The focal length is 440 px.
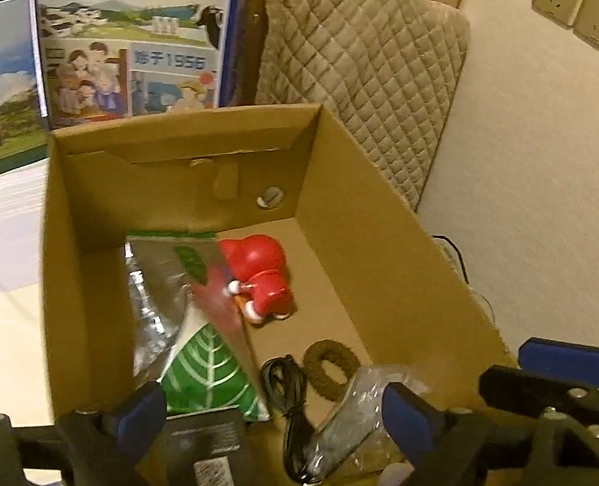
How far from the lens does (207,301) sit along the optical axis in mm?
292

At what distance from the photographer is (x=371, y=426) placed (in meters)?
0.247

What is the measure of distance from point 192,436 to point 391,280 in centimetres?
16.9

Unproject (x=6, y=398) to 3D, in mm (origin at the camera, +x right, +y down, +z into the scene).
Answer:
(-212, 108, 247)

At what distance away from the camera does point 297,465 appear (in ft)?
0.819

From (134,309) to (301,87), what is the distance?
0.403 meters

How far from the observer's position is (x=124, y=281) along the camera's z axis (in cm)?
33.7

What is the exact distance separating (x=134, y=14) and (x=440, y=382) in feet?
1.373

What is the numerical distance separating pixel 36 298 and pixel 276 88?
1.327 ft

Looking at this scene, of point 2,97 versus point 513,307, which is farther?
point 513,307

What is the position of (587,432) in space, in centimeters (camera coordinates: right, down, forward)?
(6.7, 4.1, 7.6)

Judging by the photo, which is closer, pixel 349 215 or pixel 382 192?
pixel 382 192

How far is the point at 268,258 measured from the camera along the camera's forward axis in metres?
0.336

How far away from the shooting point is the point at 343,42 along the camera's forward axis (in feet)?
1.857

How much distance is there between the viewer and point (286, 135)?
34.4 centimetres

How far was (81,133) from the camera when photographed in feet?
0.881

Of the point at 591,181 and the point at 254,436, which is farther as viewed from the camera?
the point at 591,181

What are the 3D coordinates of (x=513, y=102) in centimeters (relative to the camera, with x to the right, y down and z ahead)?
(36.2, -24.4, 64.7)

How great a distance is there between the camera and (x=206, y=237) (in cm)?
37.6

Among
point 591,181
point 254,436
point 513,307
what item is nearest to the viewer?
point 254,436

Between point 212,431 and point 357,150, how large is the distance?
0.691ft

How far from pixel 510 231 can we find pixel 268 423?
60.9cm

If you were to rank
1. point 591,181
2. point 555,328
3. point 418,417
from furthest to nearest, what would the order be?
point 555,328, point 591,181, point 418,417
